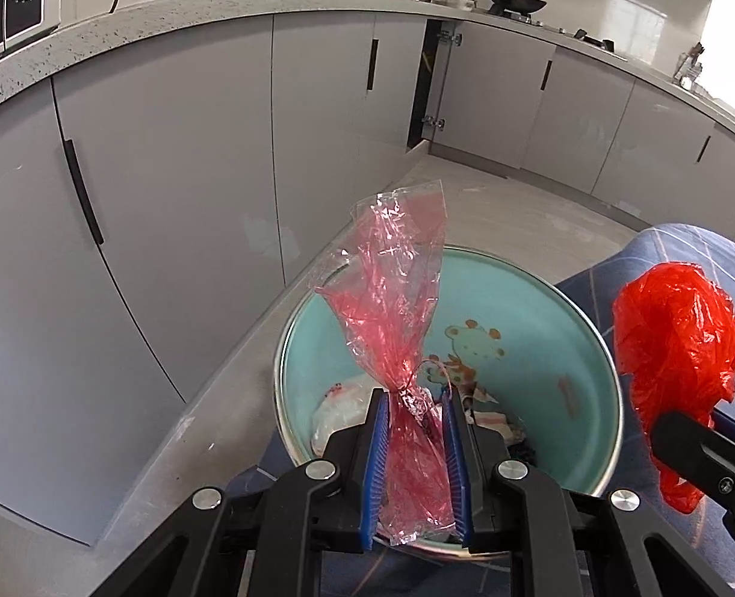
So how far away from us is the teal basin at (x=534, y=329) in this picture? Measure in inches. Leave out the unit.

11.0

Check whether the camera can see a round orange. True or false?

False

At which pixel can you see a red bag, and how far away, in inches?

(x=681, y=347), 3.4 inches

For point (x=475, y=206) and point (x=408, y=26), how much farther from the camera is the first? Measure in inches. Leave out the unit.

22.6

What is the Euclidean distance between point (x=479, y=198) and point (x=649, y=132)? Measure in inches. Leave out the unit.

34.8

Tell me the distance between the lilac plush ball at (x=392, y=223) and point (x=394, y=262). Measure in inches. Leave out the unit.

Not visible

